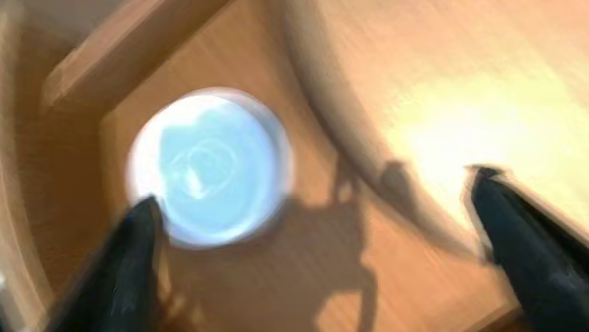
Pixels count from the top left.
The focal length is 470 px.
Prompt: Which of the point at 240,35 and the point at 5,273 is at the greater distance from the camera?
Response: the point at 240,35

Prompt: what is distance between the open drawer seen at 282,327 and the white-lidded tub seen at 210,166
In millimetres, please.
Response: about 110 millimeters

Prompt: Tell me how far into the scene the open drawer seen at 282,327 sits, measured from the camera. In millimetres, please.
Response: about 281 millimeters

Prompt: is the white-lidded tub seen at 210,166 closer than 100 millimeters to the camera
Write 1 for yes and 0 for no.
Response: 0

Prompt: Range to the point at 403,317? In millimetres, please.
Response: about 278 millimeters

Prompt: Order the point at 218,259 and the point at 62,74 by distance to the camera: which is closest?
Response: the point at 62,74

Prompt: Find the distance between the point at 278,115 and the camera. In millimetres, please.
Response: about 282 millimeters

